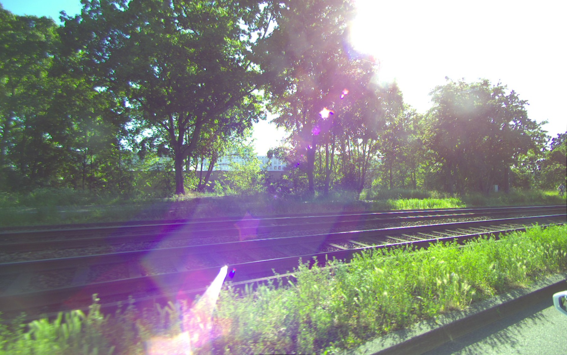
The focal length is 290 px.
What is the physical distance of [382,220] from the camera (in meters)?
10.2

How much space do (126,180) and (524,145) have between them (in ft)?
130

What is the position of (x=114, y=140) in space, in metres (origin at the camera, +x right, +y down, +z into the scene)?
(-18.33, -4.02, 31.12)

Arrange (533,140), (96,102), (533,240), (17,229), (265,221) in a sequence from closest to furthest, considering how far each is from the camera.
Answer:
(533,240) → (17,229) → (265,221) → (96,102) → (533,140)

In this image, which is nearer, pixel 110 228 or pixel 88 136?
pixel 110 228

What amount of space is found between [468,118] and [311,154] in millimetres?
14766

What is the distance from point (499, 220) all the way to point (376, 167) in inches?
1217

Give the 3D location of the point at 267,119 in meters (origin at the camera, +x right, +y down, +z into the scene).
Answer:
(-1.65, -5.31, 26.97)

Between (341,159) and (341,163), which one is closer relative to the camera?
(341,163)

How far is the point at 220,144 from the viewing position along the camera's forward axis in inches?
1031

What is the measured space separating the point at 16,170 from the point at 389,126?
3057 cm

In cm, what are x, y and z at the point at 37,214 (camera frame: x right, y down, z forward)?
(-659, 89, 772)

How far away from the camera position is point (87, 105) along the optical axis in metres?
22.6

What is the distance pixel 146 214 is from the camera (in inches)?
351

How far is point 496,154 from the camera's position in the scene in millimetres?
30818

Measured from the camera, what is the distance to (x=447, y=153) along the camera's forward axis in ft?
93.7

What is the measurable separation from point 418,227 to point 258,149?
114ft

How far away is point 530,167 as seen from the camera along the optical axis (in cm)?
6107

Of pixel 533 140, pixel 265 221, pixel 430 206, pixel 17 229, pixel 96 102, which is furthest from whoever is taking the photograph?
pixel 533 140

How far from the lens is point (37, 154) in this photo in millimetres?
21638

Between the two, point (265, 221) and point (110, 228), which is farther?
point (265, 221)

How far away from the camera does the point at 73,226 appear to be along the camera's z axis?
7645mm

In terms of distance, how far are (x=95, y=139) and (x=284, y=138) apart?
18.6m
